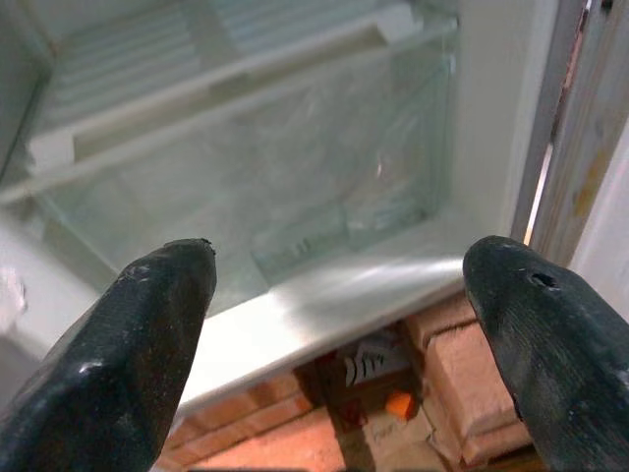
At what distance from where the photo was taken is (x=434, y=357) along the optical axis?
0.45 metres

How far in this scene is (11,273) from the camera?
280mm

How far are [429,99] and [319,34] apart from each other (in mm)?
133

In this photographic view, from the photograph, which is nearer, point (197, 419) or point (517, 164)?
point (517, 164)

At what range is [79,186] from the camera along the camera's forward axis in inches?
12.21

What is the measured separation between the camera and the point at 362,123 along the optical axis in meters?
0.37

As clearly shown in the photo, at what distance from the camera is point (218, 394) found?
1.357ft

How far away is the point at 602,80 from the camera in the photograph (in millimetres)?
242

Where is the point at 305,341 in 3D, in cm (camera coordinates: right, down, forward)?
(-1.4, 11.4, 41.5)

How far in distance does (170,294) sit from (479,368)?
409mm

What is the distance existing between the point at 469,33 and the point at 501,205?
0.531 feet

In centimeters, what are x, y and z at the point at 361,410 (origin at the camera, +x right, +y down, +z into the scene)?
(6.4, 26.9, 59.8)

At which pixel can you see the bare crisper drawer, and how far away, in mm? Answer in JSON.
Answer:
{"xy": [256, 187], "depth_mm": 379}

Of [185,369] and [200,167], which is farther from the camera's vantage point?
[200,167]

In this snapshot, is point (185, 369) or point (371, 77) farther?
point (371, 77)

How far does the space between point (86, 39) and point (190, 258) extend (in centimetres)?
43.7

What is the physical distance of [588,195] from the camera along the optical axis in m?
0.30

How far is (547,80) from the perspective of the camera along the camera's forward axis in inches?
10.86
